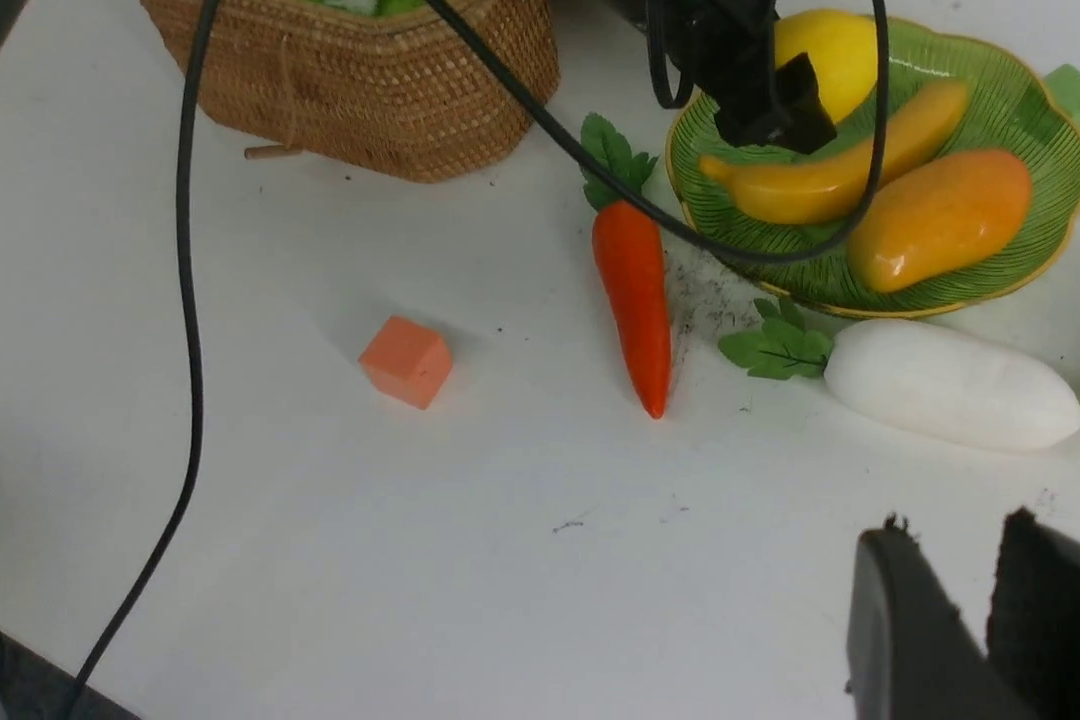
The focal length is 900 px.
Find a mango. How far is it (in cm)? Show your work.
Position in the image: (945, 216)
Edges: (846, 249), (1031, 184)
Span in pixels = sqrt((1031 - 846)^2 + (249 - 184)^2) = 196 px
True span: about 11.1 cm
Depth = focal length * true span / span in pixels = 900 * 11.1 / 196 = 51.0 cm
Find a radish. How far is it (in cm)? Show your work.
Position in the image: (941, 383)
Edges: (890, 425), (917, 321)
Span in pixels = sqrt((917 - 890)^2 + (425 - 321)^2) = 107 px
True span: about 5.7 cm
Depth = focal length * true span / span in pixels = 900 * 5.7 / 107 = 47.9 cm
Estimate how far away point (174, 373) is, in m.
0.57
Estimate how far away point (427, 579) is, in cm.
48.7
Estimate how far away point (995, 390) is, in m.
0.46
